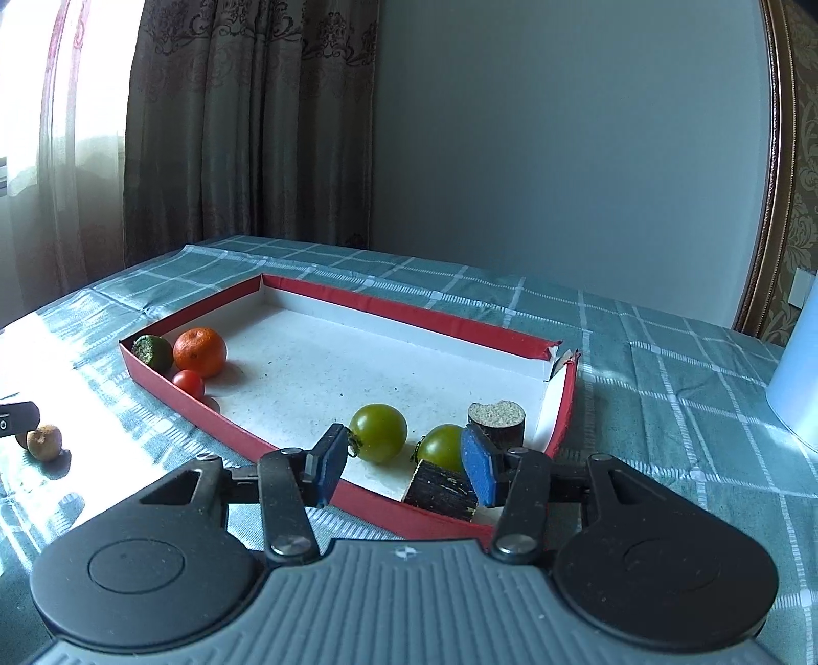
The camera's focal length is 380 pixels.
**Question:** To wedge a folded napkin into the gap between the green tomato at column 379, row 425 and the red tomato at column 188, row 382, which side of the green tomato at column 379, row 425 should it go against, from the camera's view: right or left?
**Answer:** Left

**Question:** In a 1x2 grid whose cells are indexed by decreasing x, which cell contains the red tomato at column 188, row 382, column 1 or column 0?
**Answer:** Column 1

